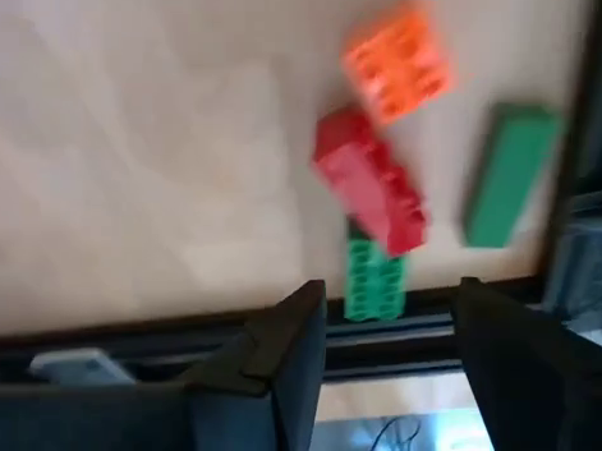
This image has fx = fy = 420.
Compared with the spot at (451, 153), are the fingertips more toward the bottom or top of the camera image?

The fingertips are closer to the bottom edge than the spot at (451, 153).

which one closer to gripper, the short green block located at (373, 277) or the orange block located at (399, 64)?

The orange block, it's closer.

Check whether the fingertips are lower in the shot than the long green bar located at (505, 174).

Yes.

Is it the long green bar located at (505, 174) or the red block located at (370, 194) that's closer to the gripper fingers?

The red block sits closer.

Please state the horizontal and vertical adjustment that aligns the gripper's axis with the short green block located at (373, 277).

You'd move 0.004 m to the right and 0.050 m down.

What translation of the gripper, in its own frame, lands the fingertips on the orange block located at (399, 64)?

The fingertips will meet the orange block located at (399, 64) after a gripper-frame move of 0.008 m to the right, 0.057 m up and 0.059 m forward.

